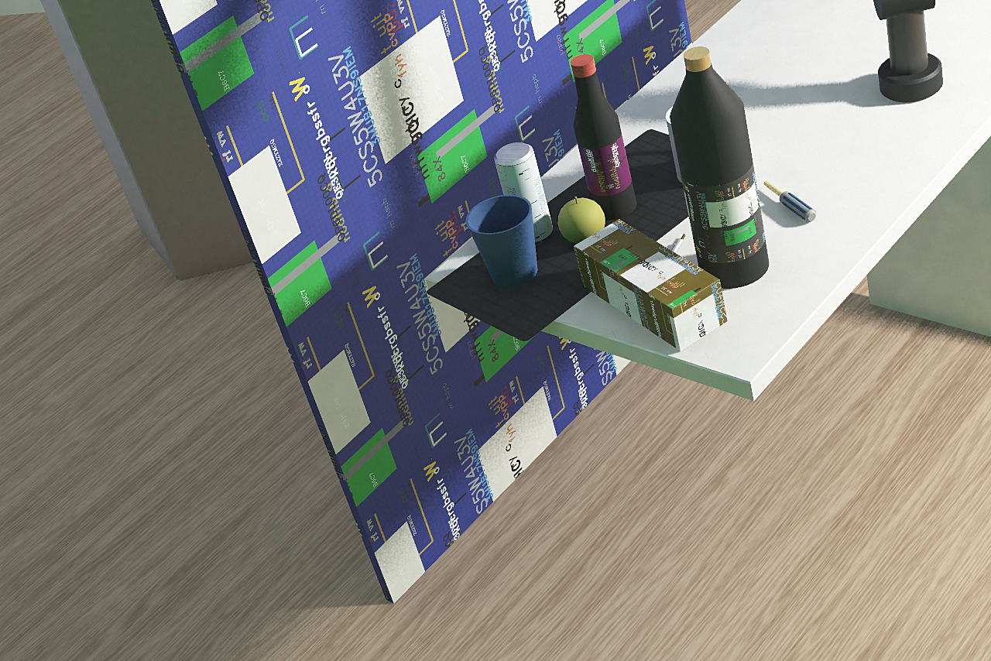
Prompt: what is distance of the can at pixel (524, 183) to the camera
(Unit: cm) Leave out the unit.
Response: 219

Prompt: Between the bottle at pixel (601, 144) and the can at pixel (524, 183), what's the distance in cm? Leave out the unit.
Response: 11

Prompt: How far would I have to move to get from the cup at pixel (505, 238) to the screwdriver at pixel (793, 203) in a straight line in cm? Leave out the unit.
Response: 38

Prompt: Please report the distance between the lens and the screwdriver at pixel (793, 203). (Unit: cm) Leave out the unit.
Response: 216

